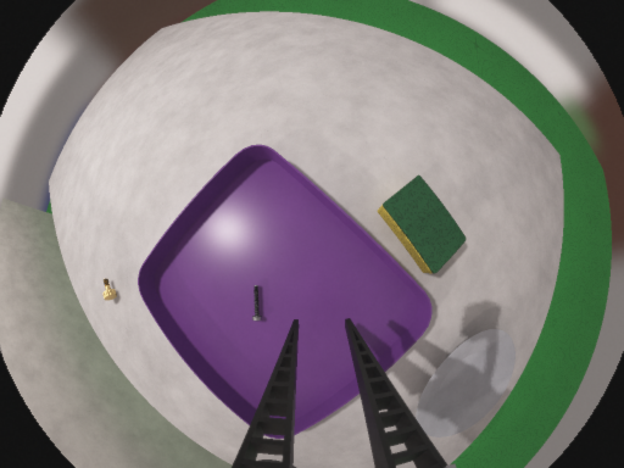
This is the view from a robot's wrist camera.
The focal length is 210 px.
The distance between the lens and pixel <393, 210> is 21.1cm.
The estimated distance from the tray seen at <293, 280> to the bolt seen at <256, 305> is 5.2cm.
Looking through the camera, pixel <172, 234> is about 23.3cm away.
